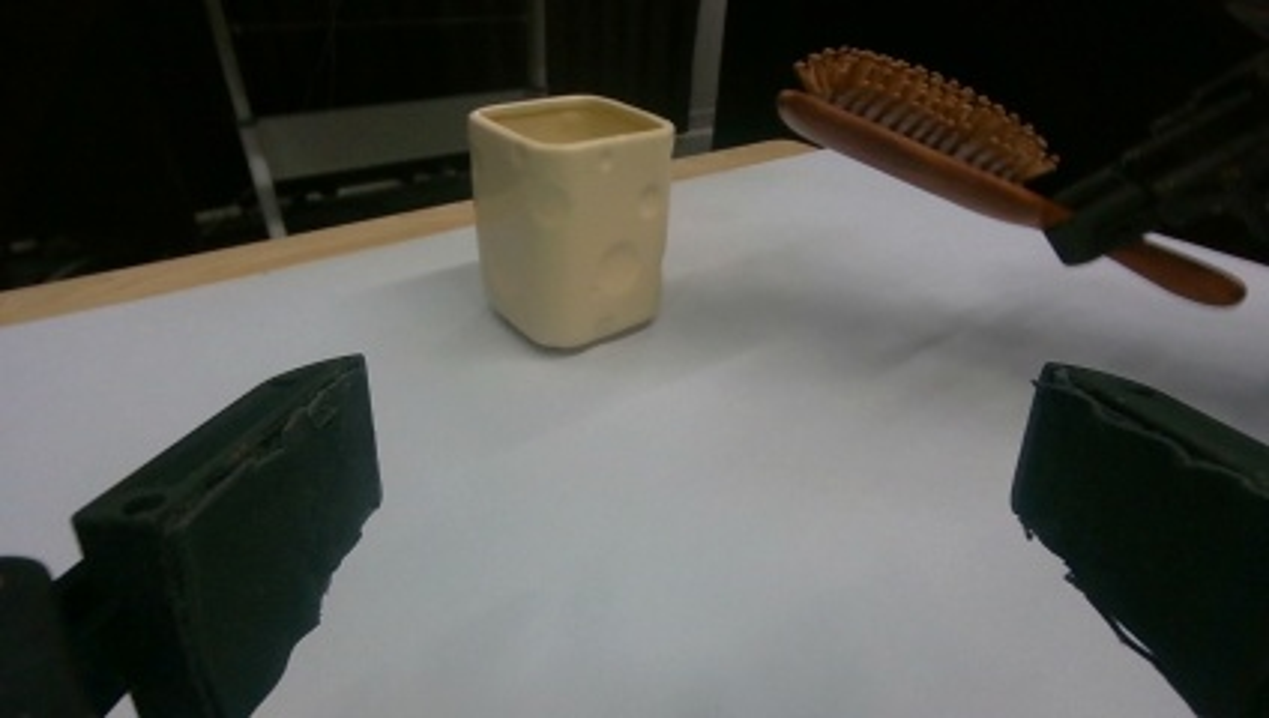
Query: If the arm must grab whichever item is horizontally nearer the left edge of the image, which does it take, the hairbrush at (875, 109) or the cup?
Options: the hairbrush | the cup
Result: the cup
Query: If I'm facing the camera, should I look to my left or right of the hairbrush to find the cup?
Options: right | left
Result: right
